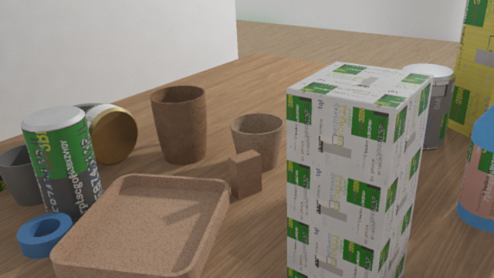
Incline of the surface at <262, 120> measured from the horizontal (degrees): 82 deg
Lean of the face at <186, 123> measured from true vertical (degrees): 3 deg
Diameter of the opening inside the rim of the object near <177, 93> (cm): 7.3 cm
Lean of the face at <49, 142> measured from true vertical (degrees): 0 deg
